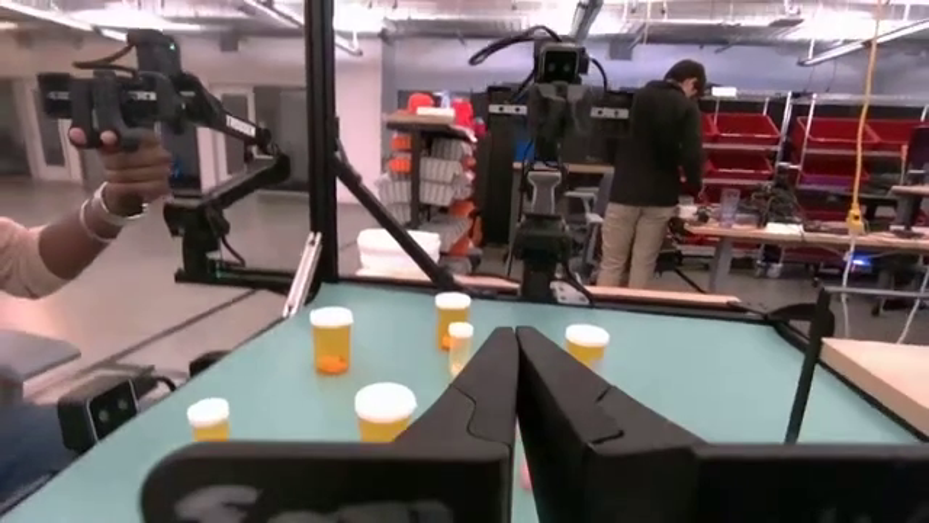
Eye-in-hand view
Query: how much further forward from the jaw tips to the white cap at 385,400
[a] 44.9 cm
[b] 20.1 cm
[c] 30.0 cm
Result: b
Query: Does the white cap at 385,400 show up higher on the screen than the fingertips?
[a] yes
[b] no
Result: b
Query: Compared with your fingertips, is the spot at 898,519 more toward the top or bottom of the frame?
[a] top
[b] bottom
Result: b
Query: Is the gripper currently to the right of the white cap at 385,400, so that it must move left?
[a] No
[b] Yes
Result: b
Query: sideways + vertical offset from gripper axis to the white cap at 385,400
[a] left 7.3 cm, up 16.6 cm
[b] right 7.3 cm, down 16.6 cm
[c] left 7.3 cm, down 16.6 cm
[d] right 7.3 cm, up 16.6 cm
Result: c
